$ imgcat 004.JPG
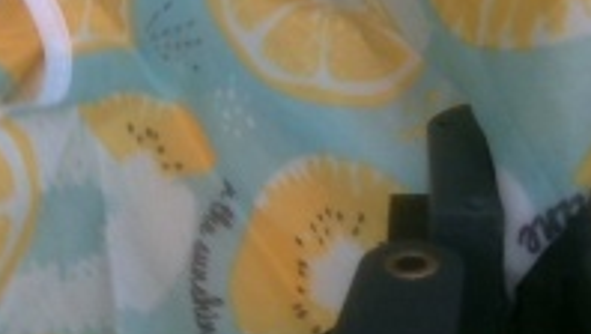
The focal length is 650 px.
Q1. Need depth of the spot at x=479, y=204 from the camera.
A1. 7.5 cm

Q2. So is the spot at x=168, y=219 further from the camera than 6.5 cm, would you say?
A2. Yes

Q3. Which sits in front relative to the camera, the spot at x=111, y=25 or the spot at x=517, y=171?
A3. The spot at x=517, y=171

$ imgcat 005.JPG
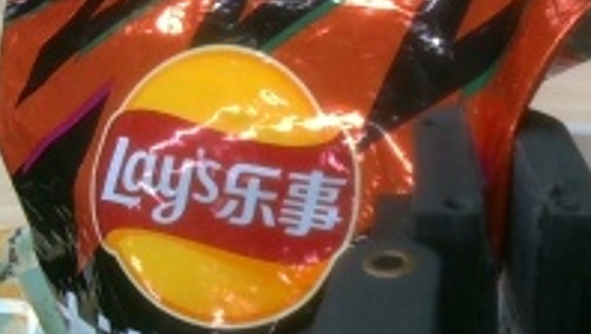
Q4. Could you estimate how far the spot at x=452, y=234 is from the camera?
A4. 7.4 cm

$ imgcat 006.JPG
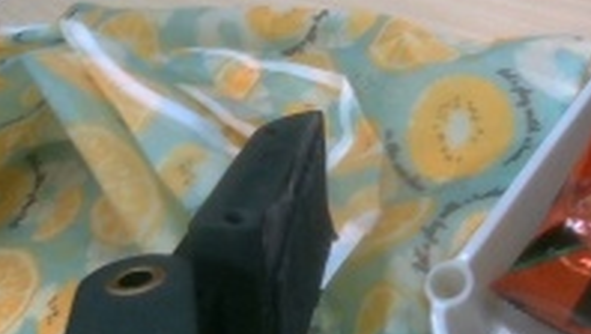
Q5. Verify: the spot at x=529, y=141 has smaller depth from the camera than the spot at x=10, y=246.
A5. Yes

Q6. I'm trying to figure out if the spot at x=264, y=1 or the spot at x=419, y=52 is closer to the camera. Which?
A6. The spot at x=419, y=52

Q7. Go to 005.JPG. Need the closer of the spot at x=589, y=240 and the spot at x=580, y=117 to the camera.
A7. The spot at x=589, y=240

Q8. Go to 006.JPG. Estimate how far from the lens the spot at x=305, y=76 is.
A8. 32.5 cm

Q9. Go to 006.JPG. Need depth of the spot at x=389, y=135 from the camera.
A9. 28.6 cm

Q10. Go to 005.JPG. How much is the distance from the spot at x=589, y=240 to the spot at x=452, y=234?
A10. 1.6 cm

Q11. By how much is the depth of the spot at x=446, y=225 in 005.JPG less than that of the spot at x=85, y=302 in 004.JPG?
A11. 5.8 cm

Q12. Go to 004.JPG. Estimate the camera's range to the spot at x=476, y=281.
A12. 7.7 cm

